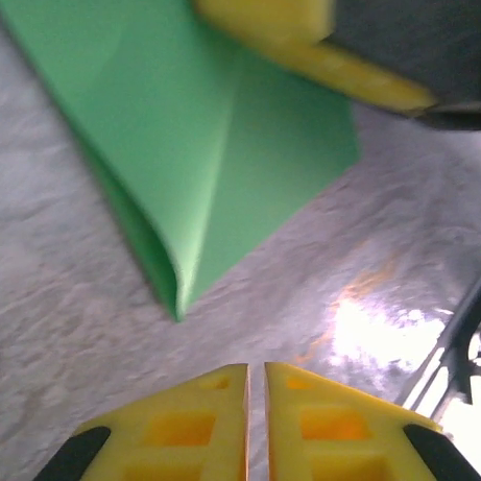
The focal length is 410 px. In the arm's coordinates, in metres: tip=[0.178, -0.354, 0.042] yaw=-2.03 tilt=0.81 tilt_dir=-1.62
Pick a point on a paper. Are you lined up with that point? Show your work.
Paper: pixel (208, 142)
Going straight down, the gripper lands at: (180, 344)
Error right in the image ~ 0.010 m
Error up in the image ~ 0.055 m
Image right, in the arm's axes = (cos(yaw), sin(yaw)) = (cos(-2.03), sin(-2.03)) = (-0.443, -0.896)
Image up, in the arm's axes = (-sin(yaw), cos(yaw)) = (0.896, -0.443)
Move = error right * image right + error up * image up = 0.010 * (-0.443, -0.896) + 0.055 * (0.896, -0.443) = (0.045, -0.033) m
Goal = tip + move = (0.178, -0.354) + (0.045, -0.033) = (0.223, -0.387) m
Distance to move = sqrt(0.045**2 + (-0.033)**2) = 0.056 m
Lined up (within 0.02 m)? 0.056 >= 0.02, so no
